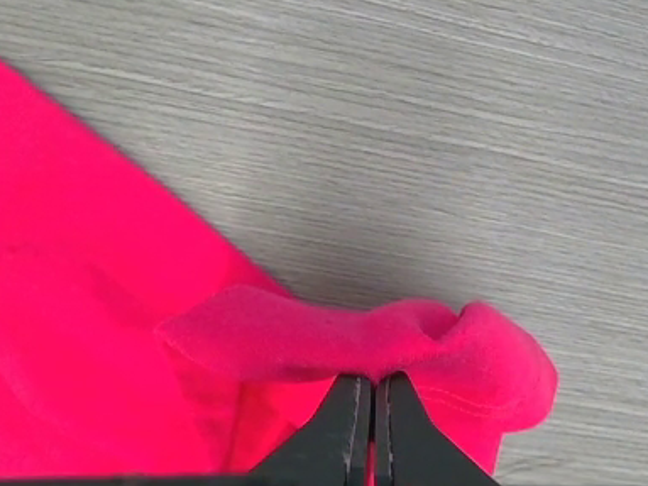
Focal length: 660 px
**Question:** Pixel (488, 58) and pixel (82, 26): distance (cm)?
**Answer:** About 17.2 centimetres, straight-line.

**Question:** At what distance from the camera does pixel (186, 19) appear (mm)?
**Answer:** It's about 292 millimetres away.

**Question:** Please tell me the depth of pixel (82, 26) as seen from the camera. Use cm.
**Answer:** The camera is 28.9 centimetres from pixel (82, 26).

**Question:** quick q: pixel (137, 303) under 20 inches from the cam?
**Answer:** Yep.

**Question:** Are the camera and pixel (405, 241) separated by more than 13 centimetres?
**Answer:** Yep.

